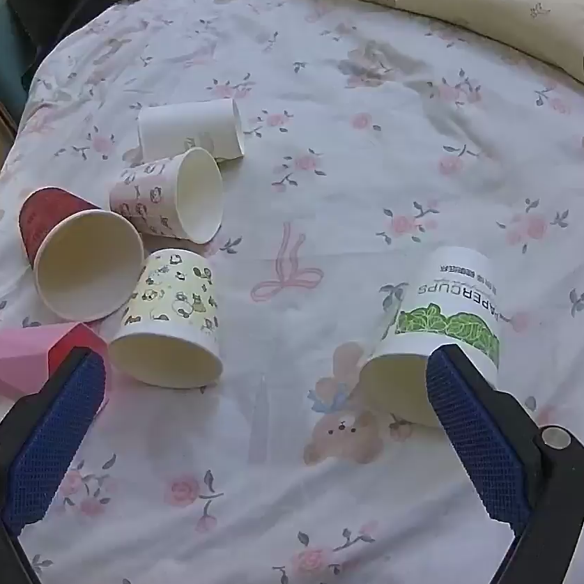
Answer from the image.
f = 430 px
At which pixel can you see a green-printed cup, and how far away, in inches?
(443, 326), 7 inches
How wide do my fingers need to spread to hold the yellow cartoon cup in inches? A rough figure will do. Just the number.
2
